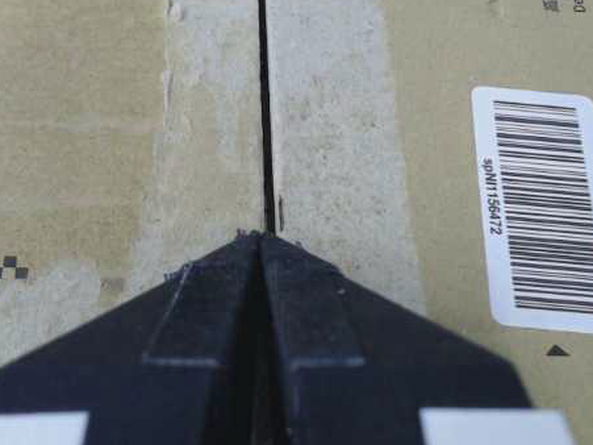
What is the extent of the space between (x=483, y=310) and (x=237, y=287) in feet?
0.202

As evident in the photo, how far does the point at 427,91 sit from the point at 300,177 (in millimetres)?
38

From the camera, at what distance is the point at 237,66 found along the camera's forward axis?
0.639 ft

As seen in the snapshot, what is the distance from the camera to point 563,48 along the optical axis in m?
0.204

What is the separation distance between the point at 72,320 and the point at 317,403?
0.272ft

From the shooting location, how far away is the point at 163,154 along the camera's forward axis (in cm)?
18.1

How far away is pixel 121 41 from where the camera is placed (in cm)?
19.5

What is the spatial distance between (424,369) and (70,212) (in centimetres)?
9.8

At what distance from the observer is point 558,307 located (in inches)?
6.74

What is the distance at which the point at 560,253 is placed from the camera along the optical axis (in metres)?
0.177

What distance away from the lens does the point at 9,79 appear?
0.187 meters

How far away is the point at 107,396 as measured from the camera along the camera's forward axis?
0.290 ft

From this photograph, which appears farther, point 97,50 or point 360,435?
point 97,50

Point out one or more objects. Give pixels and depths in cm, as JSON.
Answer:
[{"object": "white barcode label", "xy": [545, 212], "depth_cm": 18.2}]

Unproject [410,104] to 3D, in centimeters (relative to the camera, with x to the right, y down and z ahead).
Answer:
(2.5, -2.6, 19.2)

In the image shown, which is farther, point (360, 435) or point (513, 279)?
point (513, 279)

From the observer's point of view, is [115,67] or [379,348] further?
[115,67]

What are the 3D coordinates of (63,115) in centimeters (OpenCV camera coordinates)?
(-5.0, -2.3, 18.3)
